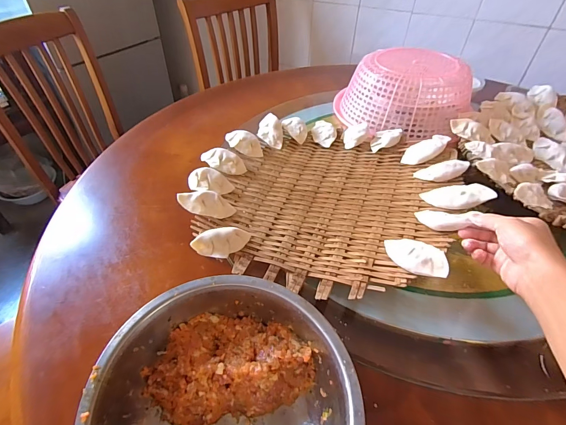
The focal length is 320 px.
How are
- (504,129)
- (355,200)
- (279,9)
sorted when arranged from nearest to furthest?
(355,200) → (504,129) → (279,9)

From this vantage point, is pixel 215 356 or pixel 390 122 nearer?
pixel 215 356

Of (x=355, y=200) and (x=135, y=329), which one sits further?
(x=355, y=200)

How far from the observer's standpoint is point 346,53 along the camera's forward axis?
1405 millimetres

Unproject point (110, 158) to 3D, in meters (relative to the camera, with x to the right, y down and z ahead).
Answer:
(-0.371, -0.115, 0.645)

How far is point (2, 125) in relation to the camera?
0.903 m

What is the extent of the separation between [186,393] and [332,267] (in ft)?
0.695

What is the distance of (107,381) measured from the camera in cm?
27.8

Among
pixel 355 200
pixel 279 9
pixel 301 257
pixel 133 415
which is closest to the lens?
pixel 133 415

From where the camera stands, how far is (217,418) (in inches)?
12.71

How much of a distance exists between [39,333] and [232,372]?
0.262 m

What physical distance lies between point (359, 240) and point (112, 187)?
463 millimetres

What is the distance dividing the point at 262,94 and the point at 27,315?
0.728m

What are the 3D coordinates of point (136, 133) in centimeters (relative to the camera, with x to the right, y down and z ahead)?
(-35.5, -19.0, 73.4)

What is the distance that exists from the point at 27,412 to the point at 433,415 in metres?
0.431

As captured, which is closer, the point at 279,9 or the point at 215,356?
the point at 215,356

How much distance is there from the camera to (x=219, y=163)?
511 millimetres

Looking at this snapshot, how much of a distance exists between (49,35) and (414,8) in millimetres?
1285

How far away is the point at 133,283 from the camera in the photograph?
43.4 centimetres

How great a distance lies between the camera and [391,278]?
38.0 cm

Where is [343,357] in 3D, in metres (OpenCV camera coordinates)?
(0.054, 0.133, 0.298)

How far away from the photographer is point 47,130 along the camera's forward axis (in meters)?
1.051

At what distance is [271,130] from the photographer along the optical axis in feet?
1.936
